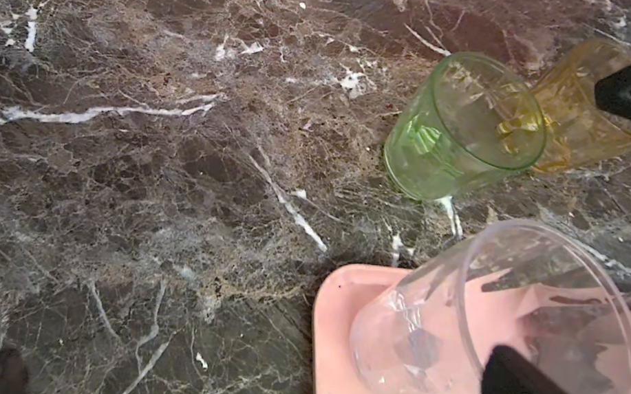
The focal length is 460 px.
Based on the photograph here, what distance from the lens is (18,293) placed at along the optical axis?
27.0 cm

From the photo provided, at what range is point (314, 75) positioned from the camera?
395 millimetres

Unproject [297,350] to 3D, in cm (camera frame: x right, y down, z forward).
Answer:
(-1.5, 8.9, 32.1)

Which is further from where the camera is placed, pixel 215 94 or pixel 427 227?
pixel 427 227

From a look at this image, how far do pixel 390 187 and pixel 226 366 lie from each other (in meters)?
0.175

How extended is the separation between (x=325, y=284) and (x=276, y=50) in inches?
7.33

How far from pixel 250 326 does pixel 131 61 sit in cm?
20.4

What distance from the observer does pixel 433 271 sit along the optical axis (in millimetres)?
239

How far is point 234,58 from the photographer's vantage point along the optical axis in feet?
1.224

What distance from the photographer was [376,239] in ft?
1.205

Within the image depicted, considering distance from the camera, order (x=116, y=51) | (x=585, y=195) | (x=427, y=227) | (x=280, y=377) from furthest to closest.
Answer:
(x=585, y=195), (x=427, y=227), (x=116, y=51), (x=280, y=377)

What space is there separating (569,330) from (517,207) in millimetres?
188

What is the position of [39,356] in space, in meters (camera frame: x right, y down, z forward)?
(-0.160, 0.085, 0.266)

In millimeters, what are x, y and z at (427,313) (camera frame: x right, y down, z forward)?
(48, 46, 230)

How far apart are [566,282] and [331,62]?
0.240 metres

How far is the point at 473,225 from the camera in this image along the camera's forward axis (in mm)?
402

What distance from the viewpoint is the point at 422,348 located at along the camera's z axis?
23.4 cm

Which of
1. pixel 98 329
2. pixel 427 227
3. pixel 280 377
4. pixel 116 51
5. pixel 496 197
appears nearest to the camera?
pixel 98 329

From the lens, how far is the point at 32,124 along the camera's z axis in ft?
0.980

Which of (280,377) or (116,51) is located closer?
(280,377)

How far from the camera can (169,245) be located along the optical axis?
0.310 metres

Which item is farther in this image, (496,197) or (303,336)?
(496,197)

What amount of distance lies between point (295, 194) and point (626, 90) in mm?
208
